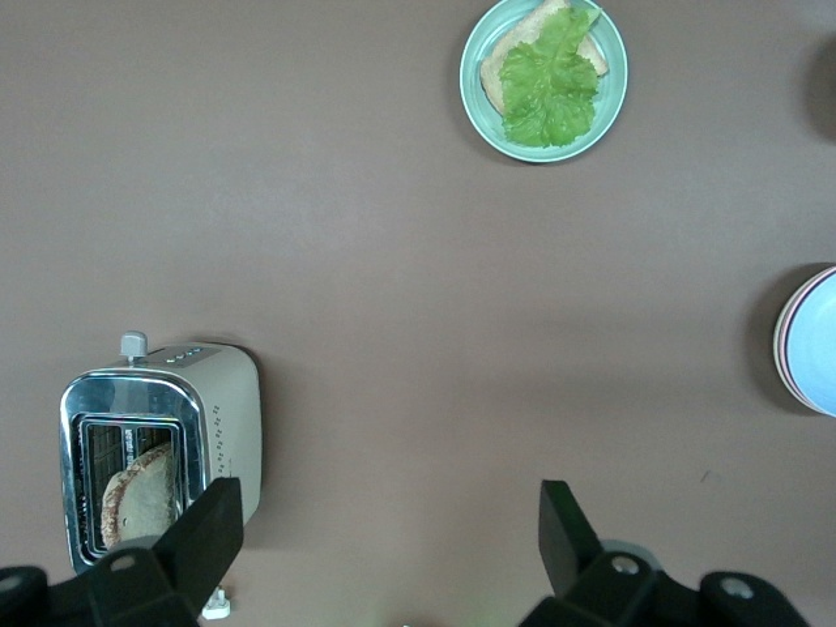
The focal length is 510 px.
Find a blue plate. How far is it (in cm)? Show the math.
Location: (811, 336)
Endpoints: (810, 290), (810, 402)
Size in pixels = 402 - 290 = 112 px
Physical size: about 14.4 cm
Depth = focal length * physical size / size in pixels = 510 * 14.4 / 112 = 65.6 cm
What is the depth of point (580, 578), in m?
0.11
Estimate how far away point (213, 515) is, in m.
0.13
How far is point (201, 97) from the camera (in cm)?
62.9
